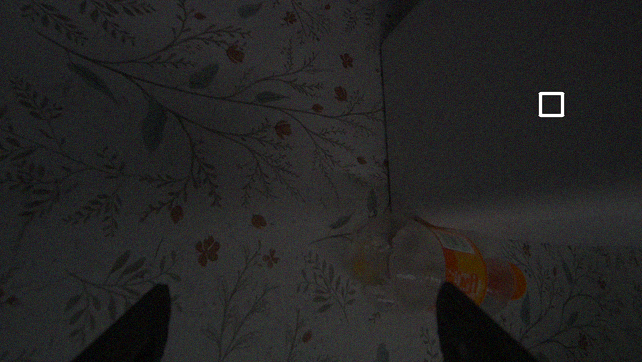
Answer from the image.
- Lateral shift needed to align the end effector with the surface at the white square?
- 13 cm right
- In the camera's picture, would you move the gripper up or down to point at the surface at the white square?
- up
